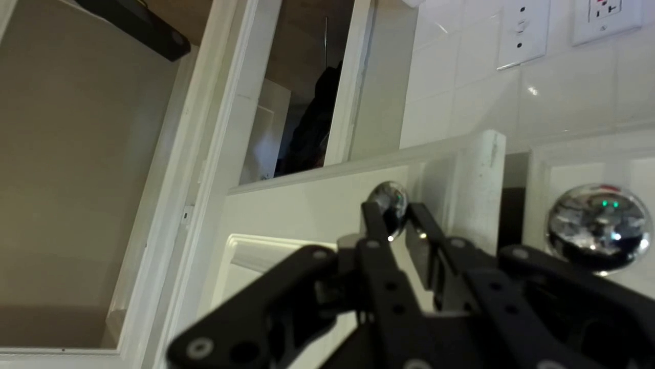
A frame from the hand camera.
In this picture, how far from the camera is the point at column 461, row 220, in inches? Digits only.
6.7
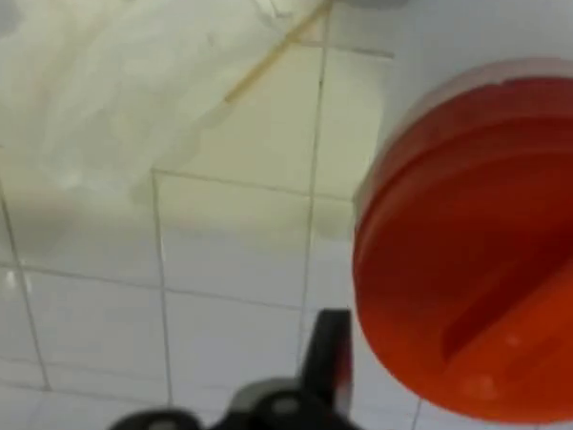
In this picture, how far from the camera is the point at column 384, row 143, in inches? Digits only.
9.7
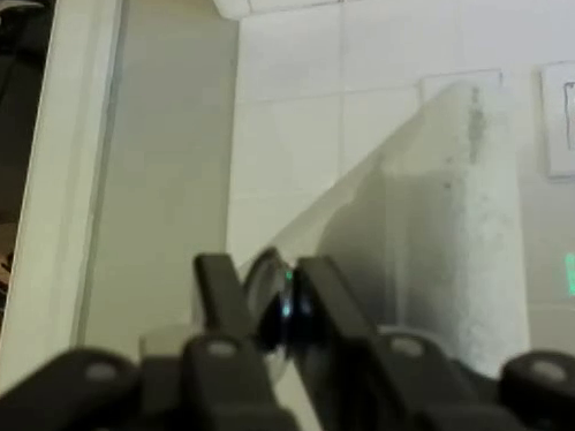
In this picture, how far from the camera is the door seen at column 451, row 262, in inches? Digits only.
7.2
